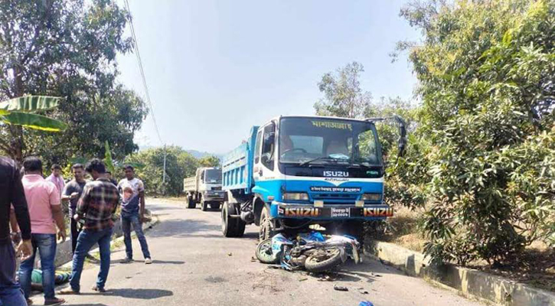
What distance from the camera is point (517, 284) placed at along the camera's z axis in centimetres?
471

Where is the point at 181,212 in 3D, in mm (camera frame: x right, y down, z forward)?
(-5437, 3371, 22766)

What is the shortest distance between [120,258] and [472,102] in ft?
22.0

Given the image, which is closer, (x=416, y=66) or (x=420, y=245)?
(x=420, y=245)

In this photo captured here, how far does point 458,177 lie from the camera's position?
5.05m

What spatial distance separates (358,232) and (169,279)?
3.48 metres

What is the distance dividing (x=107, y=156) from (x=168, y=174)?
3957 centimetres

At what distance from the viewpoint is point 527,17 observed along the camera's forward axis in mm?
5430

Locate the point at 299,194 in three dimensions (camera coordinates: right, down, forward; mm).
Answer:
(373, 701, 6734)

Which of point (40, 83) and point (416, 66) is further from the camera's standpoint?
point (416, 66)

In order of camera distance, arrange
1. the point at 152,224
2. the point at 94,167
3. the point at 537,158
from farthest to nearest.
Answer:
the point at 152,224 → the point at 94,167 → the point at 537,158

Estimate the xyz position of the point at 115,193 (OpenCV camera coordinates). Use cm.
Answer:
(-218, 55, 538)

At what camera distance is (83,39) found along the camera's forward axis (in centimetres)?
1286

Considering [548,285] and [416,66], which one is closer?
[548,285]

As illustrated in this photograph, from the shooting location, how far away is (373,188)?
704 cm

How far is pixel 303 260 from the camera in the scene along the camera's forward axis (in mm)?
6352

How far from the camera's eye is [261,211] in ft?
27.2

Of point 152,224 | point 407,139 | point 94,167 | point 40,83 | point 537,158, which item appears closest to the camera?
point 537,158

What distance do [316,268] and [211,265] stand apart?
2019 mm

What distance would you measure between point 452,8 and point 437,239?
37.2 ft

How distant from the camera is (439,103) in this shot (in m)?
5.88

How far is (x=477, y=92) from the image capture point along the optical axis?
550cm

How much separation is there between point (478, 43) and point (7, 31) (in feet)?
42.0
